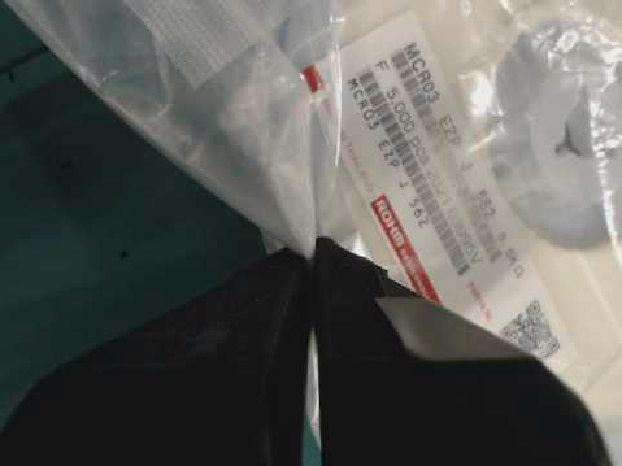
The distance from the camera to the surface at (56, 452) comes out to 58mm.
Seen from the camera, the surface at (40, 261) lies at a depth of 130mm.
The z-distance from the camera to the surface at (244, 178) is 160mm.
